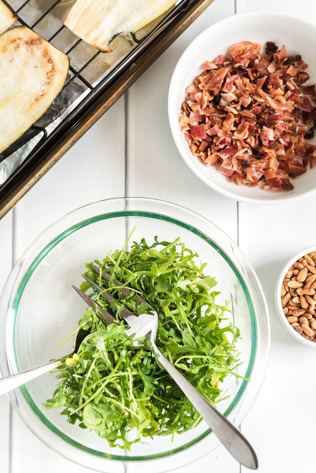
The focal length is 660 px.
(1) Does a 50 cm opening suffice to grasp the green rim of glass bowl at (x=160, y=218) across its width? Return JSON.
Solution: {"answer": true}
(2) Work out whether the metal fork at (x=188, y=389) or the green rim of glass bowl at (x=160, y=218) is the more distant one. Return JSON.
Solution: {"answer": "green rim of glass bowl"}
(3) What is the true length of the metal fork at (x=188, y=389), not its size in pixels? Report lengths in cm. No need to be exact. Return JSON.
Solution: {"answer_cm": 19}
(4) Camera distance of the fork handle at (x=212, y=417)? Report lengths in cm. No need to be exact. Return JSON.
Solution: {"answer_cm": 48}
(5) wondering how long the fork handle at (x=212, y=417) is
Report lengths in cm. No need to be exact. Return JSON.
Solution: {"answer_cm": 12}
